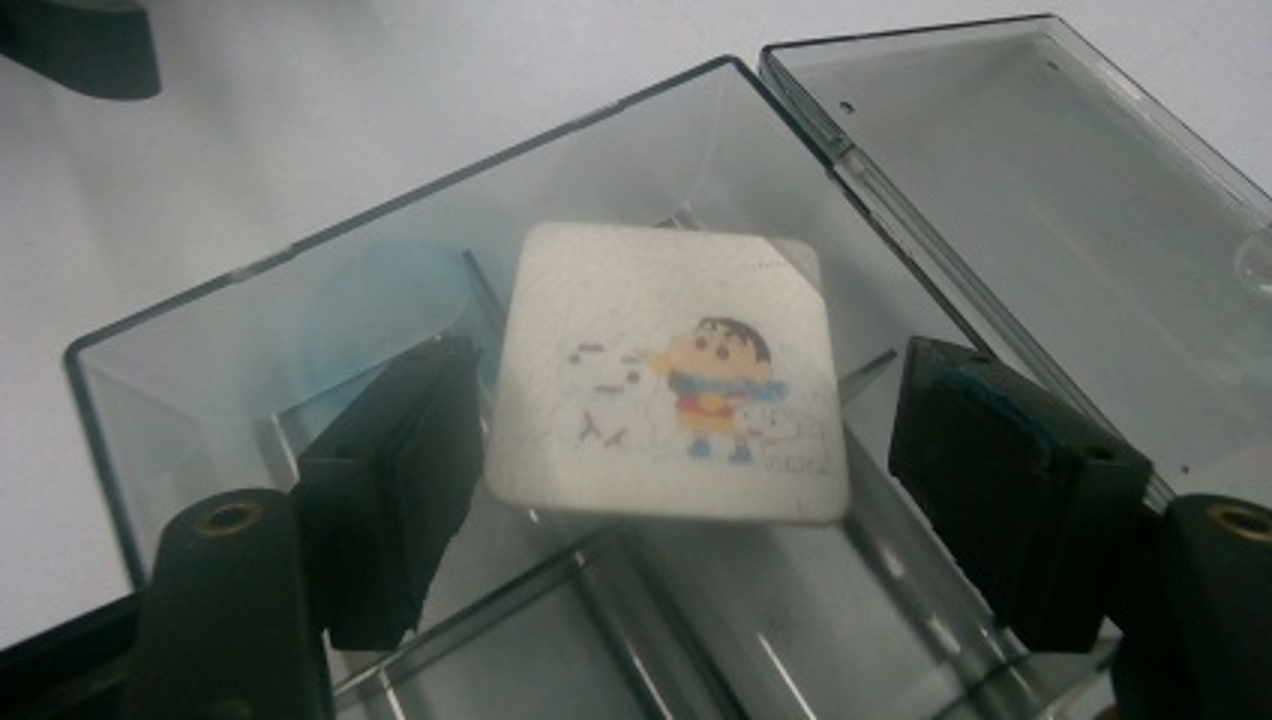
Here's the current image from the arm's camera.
Input: Teleop here, how wide is the small white card located at x=670, y=400 so I can set the jaws? Use inches.
Output: Something like 2.2 in.
Input: Please report the distance between the lens and the small white card located at x=670, y=400. Use inches.
Output: I'd say 4.2 in.
